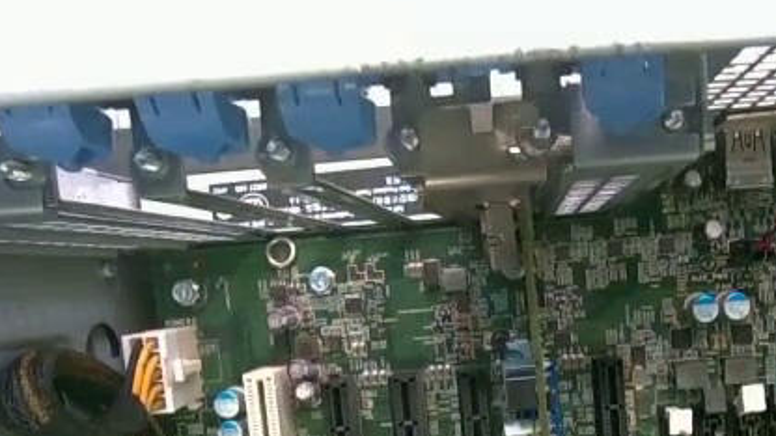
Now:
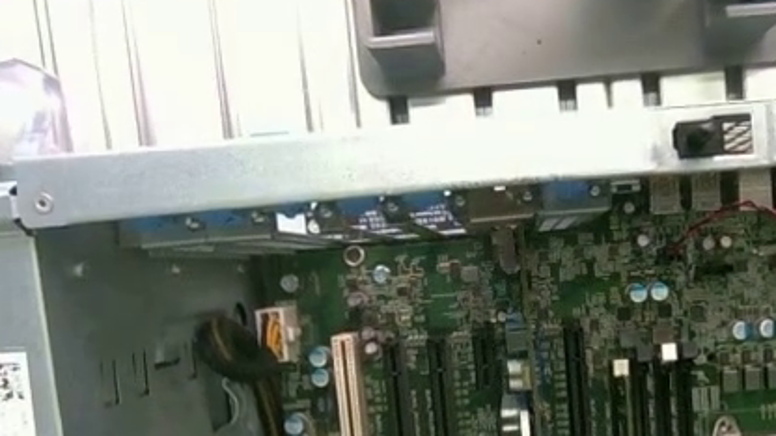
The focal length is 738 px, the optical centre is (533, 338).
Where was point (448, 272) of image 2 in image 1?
[421, 277]
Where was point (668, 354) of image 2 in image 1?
[752, 401]
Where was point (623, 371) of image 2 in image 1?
[684, 427]
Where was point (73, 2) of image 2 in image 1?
out of view
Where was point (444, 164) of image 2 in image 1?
[341, 13]
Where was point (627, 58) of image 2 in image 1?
out of view
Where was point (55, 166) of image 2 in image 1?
out of view
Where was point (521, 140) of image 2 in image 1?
out of view
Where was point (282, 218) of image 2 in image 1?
[73, 176]
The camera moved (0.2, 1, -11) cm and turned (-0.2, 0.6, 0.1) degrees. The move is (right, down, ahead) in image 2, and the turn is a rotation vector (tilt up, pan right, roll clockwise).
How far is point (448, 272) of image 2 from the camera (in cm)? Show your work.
Same point in image 1: (421, 277)
Lens distortion: small
With the camera's turn undone = (421, 277) rotated by (0.2, -0.6, -0.1) degrees = (413, 275)
Shift in x = 413 - 448 = -35 px
Pixels from centre = 413 - 533 = -120 px
Depth = (focal length * move right - pixels from centre * move ahead) / shift = (738 * 0.2 - (-120) * (-11)) / (-35) = (147.6 - 1320) / (-35) = -1172.4 / (-35) = 33.5 cm
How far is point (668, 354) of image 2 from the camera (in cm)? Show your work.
Same point in image 1: (752, 401)
Lens distortion: small
With the camera's turn undone = (752, 401) rotated by (0.2, -0.6, -0.1) degrees = (744, 398)
Shift in x = 744 - 668 = 76 px
Pixels from centre = 744 - 533 = 211 px
Depth = (focal length * move right - pixels from centre * move ahead) / shift = (738 * 0.2 - 211 * (-11)) / 76 = (147.6 - (-2321)) / 76 = 2468.6 / 76 = 32.5 cm
